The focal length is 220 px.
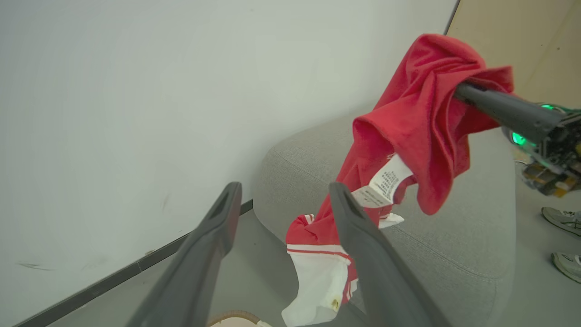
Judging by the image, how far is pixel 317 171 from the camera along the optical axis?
476 mm

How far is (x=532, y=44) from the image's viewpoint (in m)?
1.11

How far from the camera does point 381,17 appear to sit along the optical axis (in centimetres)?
83.6

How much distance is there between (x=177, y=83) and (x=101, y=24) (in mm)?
141

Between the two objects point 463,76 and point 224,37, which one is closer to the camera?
point 463,76

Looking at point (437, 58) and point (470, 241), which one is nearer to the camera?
point (437, 58)

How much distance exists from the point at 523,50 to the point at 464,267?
1519mm

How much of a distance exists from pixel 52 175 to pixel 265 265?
1.722 feet

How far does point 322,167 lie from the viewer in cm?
47.9

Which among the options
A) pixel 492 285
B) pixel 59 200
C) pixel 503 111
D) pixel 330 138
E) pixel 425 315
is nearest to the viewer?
pixel 425 315

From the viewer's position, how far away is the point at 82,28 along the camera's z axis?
11.79 inches

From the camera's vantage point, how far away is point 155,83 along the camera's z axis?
0.40 m

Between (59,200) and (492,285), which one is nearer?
(492,285)

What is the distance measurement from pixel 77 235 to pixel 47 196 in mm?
110

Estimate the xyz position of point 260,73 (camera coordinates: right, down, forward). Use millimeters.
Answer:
(-73, -211, 563)

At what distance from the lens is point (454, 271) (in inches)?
13.06

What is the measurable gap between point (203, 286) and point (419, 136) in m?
0.16

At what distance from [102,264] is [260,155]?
1.567 ft

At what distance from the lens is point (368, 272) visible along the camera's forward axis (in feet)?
0.22

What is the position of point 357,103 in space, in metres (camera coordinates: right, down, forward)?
(0.325, -0.256, 1.058)

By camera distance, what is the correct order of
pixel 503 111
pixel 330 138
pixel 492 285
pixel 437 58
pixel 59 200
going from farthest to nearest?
pixel 330 138
pixel 59 200
pixel 492 285
pixel 437 58
pixel 503 111

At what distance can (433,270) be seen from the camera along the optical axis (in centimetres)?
34.3

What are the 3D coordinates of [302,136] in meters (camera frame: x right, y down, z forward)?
(0.033, -0.053, 0.582)
